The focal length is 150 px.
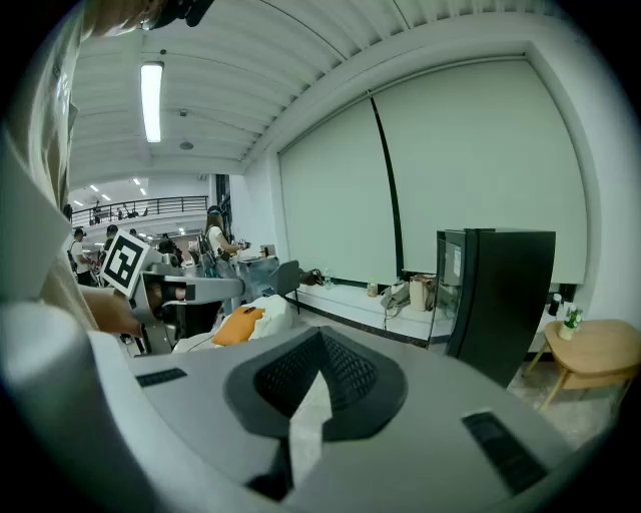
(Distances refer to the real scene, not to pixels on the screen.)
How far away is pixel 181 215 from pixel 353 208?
309.18 inches

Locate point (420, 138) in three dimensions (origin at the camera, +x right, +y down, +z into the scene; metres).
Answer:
(0.877, -1.006, 0.998)

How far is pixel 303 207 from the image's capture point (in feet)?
6.951

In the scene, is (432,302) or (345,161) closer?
(432,302)

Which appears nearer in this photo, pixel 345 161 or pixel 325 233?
pixel 345 161

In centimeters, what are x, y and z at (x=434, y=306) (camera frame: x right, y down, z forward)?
(64.5, 30.2, 71.4)

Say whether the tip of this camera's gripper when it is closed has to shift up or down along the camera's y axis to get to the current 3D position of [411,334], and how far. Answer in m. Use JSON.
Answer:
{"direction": "down", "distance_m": 0.663}

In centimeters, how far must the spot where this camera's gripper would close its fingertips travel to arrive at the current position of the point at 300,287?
210.8

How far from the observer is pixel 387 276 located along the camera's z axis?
143.9 centimetres

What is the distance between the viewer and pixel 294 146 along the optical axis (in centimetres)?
204.5

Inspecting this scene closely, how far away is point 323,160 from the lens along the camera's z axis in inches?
68.44

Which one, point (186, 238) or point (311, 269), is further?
point (186, 238)

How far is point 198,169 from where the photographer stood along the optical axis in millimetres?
2277

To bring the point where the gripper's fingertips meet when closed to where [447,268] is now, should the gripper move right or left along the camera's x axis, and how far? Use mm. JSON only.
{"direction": "right", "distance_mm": 540}

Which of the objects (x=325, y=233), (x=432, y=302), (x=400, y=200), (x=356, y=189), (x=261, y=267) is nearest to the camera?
(x=432, y=302)

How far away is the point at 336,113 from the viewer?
1454mm

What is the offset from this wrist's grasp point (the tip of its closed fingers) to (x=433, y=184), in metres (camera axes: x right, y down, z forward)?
(0.959, -0.629, 0.934)

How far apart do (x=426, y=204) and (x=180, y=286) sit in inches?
60.36

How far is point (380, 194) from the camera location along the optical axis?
1352mm

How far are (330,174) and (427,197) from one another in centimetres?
111.2

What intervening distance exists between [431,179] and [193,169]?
373.6 centimetres

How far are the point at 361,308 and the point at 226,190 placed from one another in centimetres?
657.7

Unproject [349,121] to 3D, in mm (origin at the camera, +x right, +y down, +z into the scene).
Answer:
(324, -1493, 1385)

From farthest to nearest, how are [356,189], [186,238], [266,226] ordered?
1. [186,238]
2. [266,226]
3. [356,189]

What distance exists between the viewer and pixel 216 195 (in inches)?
258.65

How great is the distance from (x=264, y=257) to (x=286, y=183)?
4.219 feet

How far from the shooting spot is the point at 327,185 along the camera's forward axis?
177.1 centimetres
